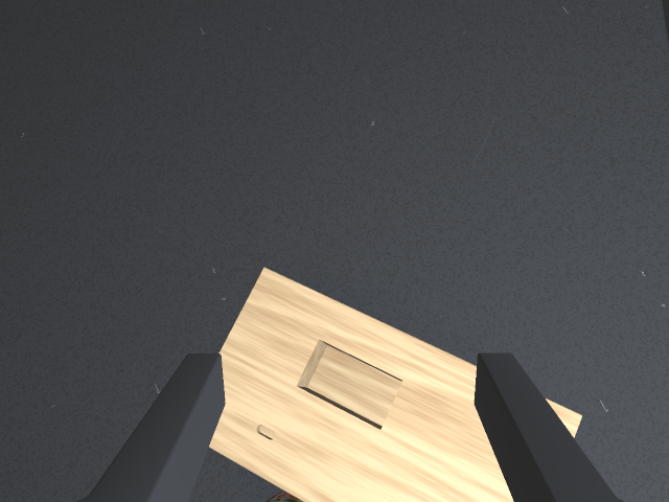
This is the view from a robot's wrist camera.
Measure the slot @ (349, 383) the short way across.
roughly 3 centimeters
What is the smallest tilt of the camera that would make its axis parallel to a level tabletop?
roughly 72 degrees
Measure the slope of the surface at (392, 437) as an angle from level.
roughly 0 degrees
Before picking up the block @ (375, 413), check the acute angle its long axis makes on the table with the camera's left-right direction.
roughly 26 degrees
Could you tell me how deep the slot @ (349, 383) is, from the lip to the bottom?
roughly 3 centimeters
